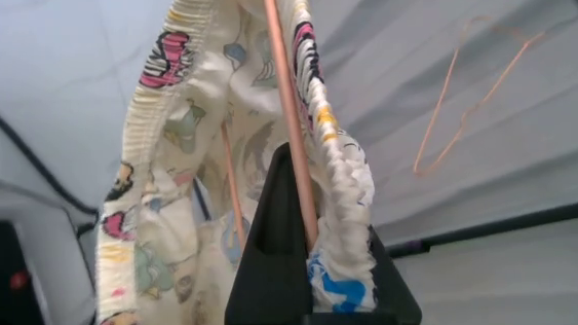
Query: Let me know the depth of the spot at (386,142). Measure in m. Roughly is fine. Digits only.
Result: 1.49
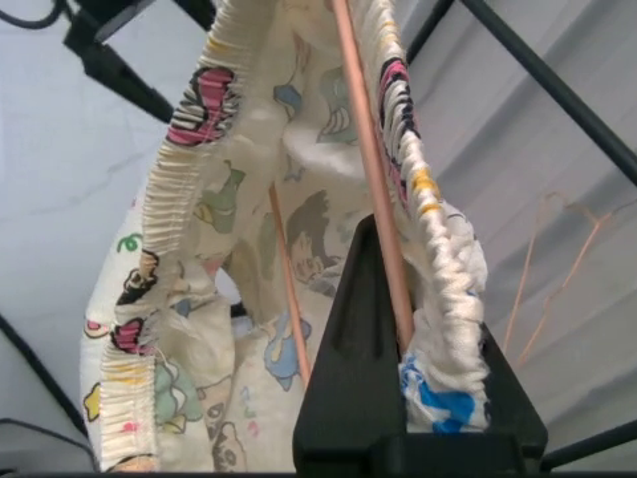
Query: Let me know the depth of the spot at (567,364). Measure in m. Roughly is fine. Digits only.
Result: 1.26
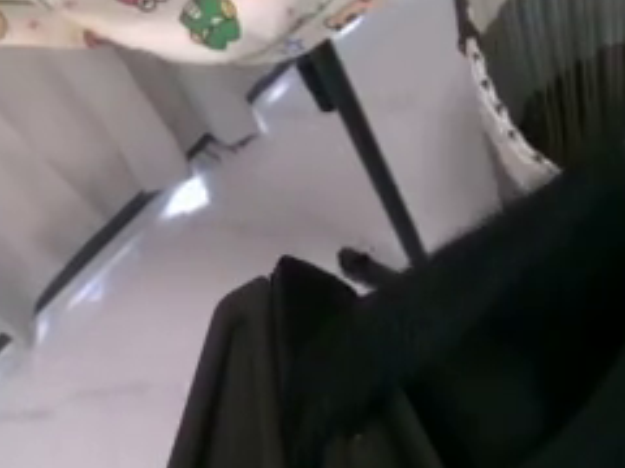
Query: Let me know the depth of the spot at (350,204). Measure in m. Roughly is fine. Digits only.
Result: 1.43
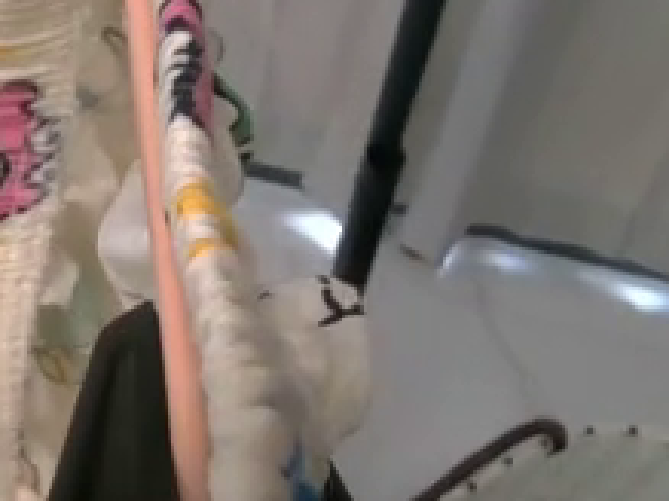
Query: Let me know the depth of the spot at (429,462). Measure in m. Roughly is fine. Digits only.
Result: 1.36
